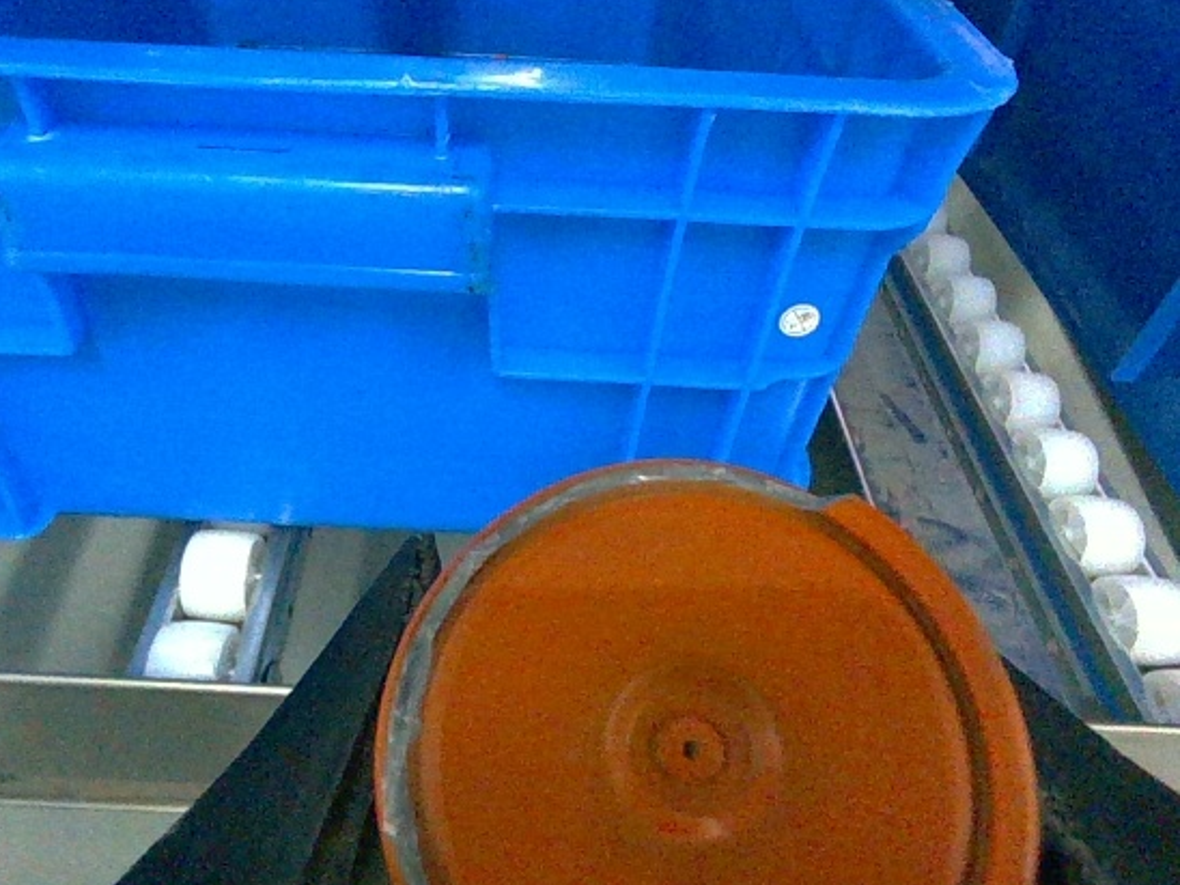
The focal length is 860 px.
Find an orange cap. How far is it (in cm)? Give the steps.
Pixel: (707, 709)
Opposite edges: (386, 689), (1010, 689)
Span in the image = 1010 - 386 = 624 px
Real span ≈ 4.7 cm
Depth = focal length × real span / span in the image = 860 × 4.7 / 624 = 6.5 cm
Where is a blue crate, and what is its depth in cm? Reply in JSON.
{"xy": [343, 205], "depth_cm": 16.9}
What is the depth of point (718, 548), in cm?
6.6
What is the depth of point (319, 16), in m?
0.557
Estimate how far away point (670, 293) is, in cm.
19.9
